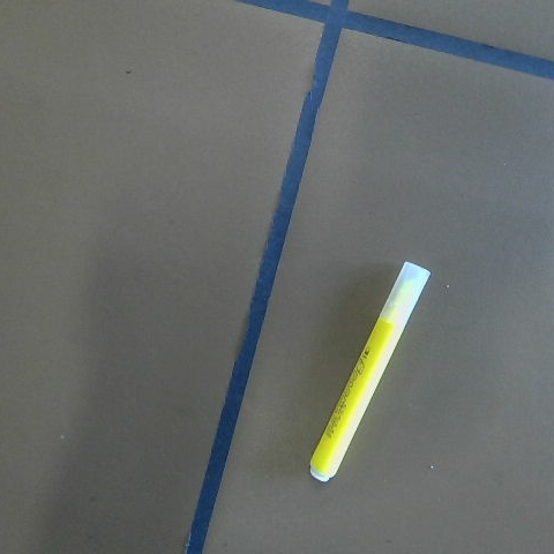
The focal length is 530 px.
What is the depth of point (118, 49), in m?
0.312
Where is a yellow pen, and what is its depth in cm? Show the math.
Position in the image: (412, 277)
Edges: (317, 478), (418, 266)
Span in pixels = sqrt((418 - 317)^2 + (478 - 266)^2) = 235 px
True span: about 13.4 cm
Distance from the camera = focal length * true span / span in pixels = 530 * 13.4 / 235 = 30.2 cm
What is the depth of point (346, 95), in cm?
30.9
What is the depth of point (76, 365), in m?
0.317
